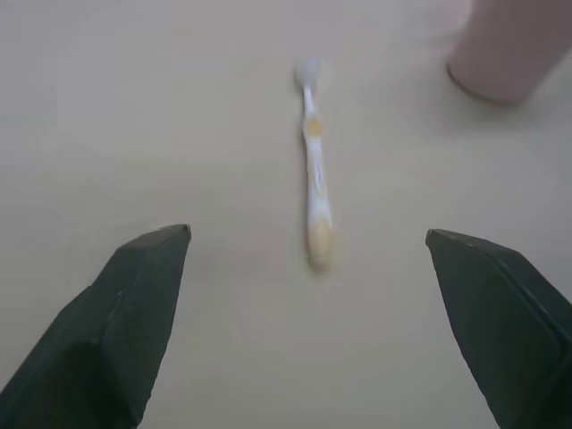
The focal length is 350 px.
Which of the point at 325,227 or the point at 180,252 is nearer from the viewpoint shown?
the point at 180,252

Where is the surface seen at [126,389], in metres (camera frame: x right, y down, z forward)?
(-0.028, 0.031, 0.062)

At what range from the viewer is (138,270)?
67 millimetres

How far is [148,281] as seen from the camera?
71 mm

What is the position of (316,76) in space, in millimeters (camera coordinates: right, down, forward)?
(25, -114, 286)

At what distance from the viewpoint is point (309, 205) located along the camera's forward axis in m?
0.23

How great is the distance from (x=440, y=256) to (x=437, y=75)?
0.25 metres

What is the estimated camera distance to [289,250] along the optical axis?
0.703ft

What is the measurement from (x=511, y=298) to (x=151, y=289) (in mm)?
70

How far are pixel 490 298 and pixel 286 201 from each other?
6.59 inches

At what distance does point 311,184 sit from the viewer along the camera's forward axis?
0.772 ft

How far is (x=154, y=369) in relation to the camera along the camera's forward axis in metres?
0.07

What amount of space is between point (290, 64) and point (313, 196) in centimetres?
13.0

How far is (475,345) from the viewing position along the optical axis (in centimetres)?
7.5

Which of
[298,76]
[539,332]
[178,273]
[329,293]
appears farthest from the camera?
[298,76]

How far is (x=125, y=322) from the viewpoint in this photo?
62mm

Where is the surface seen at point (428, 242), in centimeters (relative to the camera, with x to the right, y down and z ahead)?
(4.1, 0.8, 10.2)

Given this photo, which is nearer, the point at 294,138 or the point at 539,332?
the point at 539,332

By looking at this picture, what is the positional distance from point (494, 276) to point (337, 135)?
0.646 ft

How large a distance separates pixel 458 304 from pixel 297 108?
8.50 inches

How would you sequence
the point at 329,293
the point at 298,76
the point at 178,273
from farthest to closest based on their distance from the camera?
the point at 298,76, the point at 329,293, the point at 178,273

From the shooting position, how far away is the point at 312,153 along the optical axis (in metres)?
0.25

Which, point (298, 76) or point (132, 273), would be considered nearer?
point (132, 273)
